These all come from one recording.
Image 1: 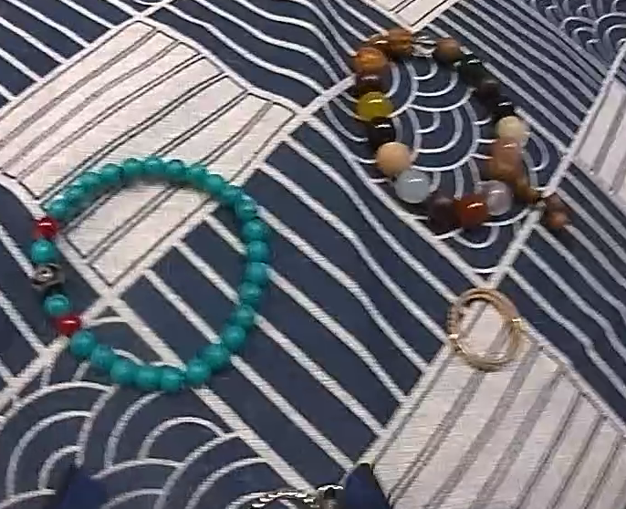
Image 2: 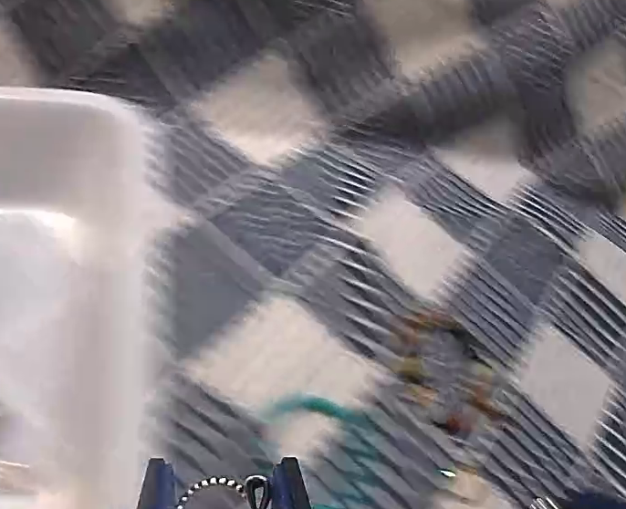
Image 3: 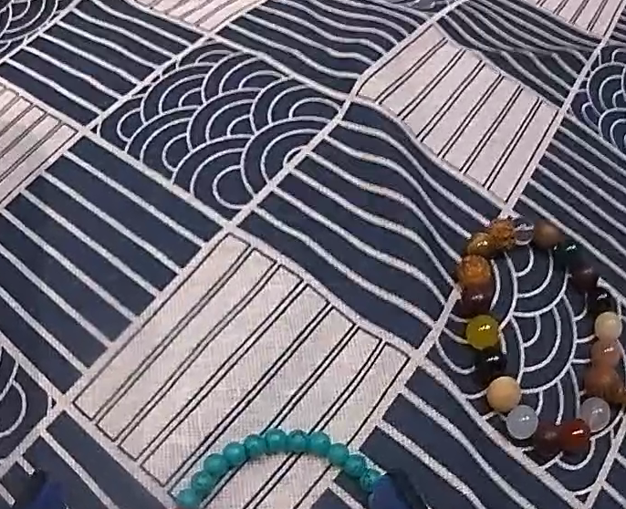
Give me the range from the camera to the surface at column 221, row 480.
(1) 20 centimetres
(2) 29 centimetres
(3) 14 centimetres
(3)
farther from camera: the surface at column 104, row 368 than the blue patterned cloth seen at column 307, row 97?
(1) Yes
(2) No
(2)
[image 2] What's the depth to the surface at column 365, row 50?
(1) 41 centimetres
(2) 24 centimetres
(1)
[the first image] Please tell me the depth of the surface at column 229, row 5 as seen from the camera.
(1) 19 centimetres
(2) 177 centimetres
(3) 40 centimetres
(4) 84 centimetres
(1)
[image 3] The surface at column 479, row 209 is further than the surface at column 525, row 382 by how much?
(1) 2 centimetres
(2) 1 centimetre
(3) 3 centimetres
(3)
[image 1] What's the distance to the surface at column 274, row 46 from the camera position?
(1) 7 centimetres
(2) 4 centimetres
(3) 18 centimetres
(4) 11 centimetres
(3)
